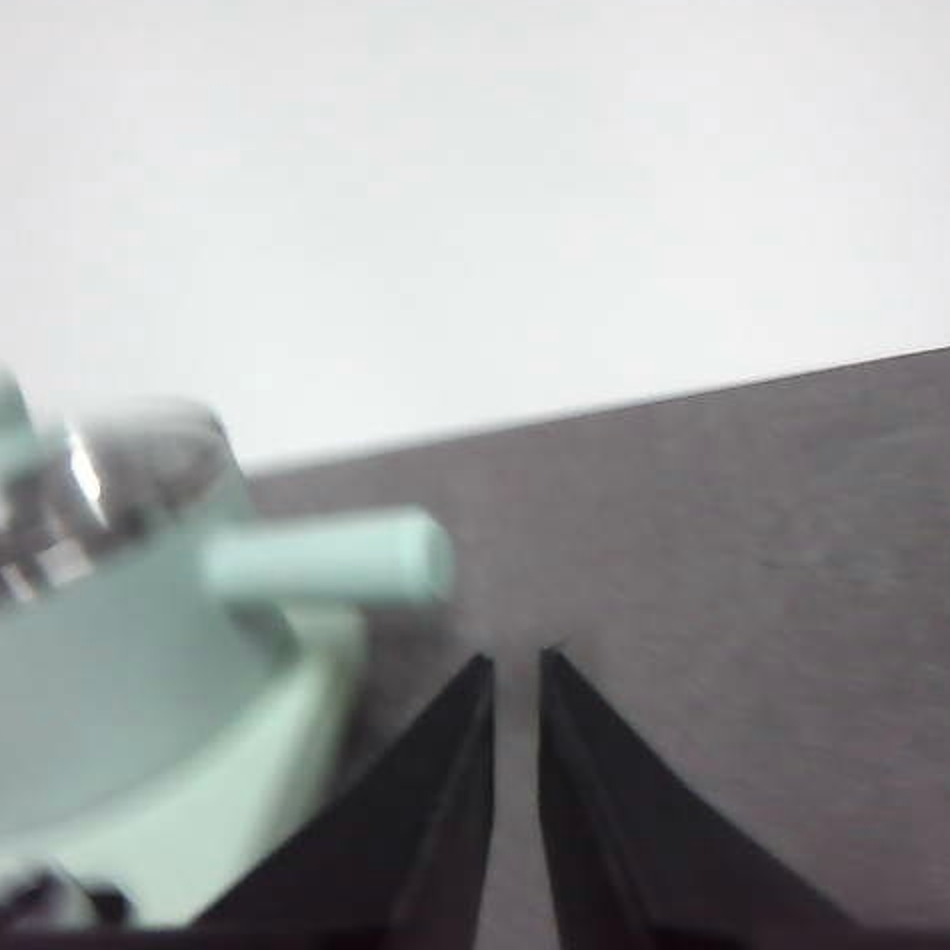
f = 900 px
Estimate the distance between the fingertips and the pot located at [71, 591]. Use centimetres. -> About 21.3 centimetres.
